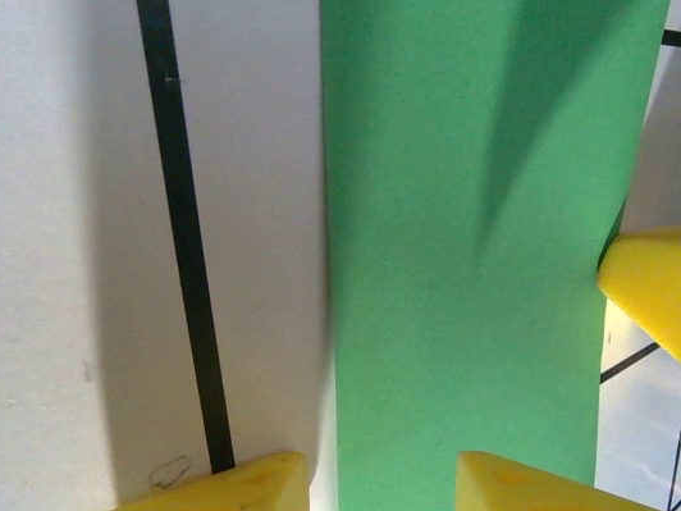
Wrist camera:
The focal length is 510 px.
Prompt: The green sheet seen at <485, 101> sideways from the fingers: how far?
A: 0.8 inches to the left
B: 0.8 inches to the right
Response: B

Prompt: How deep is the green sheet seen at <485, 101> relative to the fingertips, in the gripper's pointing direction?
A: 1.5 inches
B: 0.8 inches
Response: A

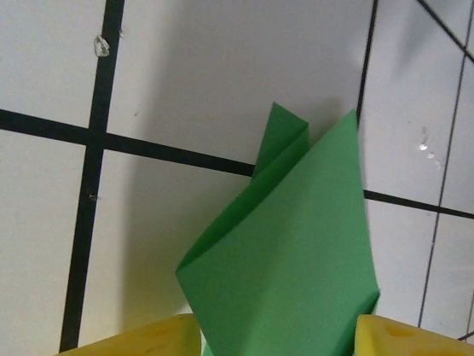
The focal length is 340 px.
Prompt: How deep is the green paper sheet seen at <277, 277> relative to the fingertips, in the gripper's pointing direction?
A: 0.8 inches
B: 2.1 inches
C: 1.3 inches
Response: A

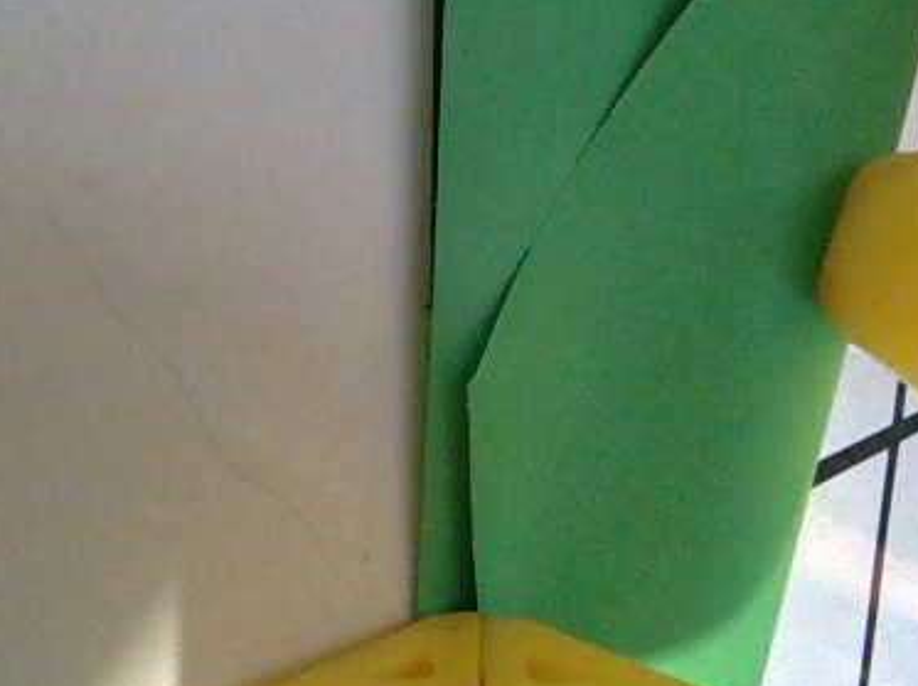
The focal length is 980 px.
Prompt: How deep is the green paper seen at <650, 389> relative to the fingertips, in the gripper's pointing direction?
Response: 0.5 inches.

